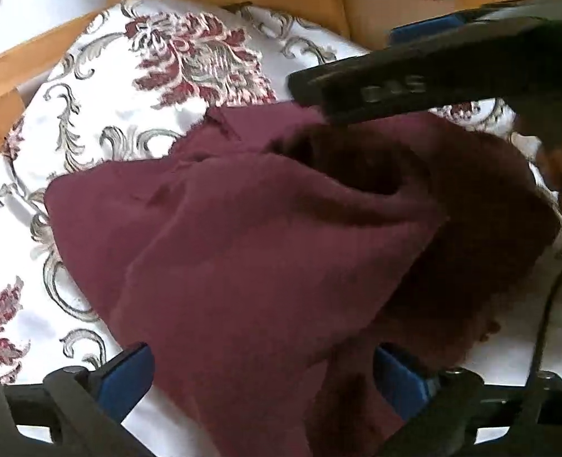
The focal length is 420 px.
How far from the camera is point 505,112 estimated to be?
26.9 cm

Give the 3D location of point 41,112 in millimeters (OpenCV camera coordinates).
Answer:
(-275, -138, 412)

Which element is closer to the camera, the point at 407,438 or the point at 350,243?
the point at 407,438

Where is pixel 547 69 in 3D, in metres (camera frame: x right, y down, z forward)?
(0.087, -0.052, 0.108)

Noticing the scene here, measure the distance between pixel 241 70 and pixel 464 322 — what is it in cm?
34.4

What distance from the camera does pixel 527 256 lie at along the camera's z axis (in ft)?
0.645

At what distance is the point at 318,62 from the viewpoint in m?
0.435

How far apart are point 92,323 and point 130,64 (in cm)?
28.1

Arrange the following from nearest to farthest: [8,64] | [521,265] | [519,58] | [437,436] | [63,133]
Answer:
[437,436] < [519,58] < [521,265] < [63,133] < [8,64]

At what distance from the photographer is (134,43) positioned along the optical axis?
41.9 centimetres

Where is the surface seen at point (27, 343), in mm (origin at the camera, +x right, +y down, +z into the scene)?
(-187, 83, 258)

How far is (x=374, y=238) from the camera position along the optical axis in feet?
0.535

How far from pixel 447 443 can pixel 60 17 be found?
0.718 m

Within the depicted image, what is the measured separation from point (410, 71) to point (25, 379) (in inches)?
11.73

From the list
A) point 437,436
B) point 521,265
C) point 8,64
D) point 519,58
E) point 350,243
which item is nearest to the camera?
point 437,436

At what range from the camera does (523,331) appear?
0.182m

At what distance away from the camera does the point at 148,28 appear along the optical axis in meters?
0.425

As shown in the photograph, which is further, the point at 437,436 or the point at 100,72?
the point at 100,72

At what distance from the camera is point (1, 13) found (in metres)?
0.458

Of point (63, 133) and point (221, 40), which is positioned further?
point (221, 40)

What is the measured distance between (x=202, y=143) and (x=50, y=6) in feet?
1.457

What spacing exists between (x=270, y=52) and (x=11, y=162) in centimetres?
32.2

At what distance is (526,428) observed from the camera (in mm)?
64
